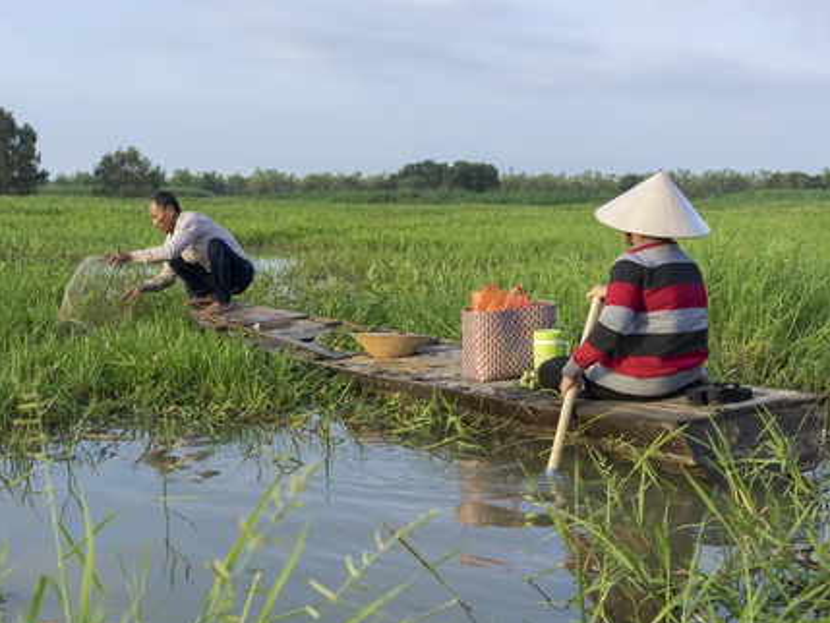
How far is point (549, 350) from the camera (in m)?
5.109
